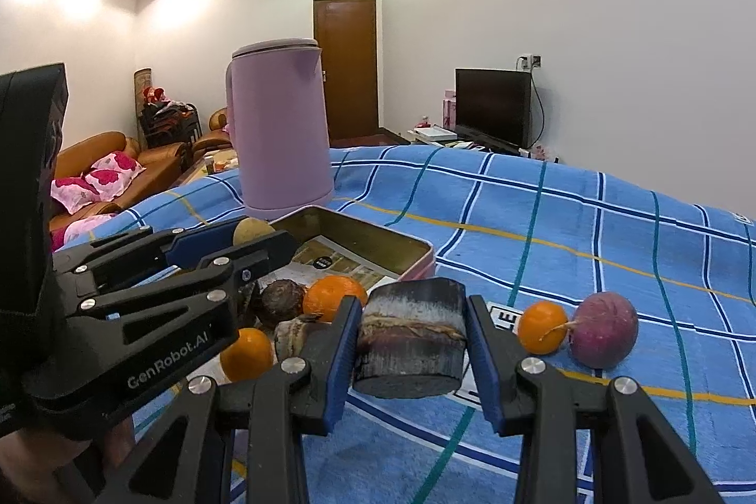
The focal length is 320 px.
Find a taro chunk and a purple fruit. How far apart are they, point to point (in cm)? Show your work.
Taro chunk: at (411, 342), depth ≈ 9.0 cm
Purple fruit: at (605, 329), depth ≈ 16.3 cm
Gap in the image plane ≈ 12.3 cm
Depth gap = 16.3 − 9.0 = 7.3 cm
Straight-line distance = √(gap in the image plane² + depth gap²) = √(12.3² + 7.3²) = 14.3 cm
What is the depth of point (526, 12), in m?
1.533
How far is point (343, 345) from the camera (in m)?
0.089
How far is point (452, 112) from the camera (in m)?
2.406
